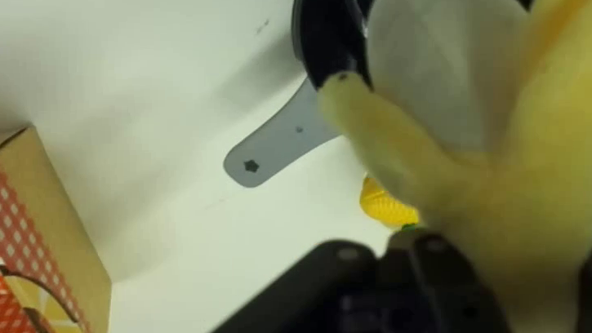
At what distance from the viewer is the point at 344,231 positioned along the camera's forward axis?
41.2 cm

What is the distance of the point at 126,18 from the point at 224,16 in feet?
0.179

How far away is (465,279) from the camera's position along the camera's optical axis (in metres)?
0.114

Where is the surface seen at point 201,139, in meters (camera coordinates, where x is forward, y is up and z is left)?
(0.383, 0.017, 0.058)

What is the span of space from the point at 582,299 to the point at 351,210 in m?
0.279

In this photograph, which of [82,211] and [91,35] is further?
[82,211]

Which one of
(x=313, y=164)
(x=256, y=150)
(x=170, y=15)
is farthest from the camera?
(x=313, y=164)

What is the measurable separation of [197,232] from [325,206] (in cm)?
9.3

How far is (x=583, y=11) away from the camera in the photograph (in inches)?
5.08

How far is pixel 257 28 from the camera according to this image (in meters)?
0.336

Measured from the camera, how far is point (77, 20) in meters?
0.347

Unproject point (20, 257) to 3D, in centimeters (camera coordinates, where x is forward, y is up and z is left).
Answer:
(33.9, -4.8, 14.4)

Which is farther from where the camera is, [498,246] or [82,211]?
[82,211]

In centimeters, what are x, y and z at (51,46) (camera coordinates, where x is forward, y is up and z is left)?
(35.7, 6.9, 13.8)

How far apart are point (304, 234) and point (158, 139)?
116 millimetres

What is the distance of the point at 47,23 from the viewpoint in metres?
0.349

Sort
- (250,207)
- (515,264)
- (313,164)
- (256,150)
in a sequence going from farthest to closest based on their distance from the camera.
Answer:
1. (250,207)
2. (313,164)
3. (256,150)
4. (515,264)

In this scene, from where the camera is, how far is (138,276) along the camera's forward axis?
45.9cm

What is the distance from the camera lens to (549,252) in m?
0.128

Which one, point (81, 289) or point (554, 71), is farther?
point (81, 289)

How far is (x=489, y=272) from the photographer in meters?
0.129

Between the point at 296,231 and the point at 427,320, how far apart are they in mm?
324

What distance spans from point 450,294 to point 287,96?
267mm
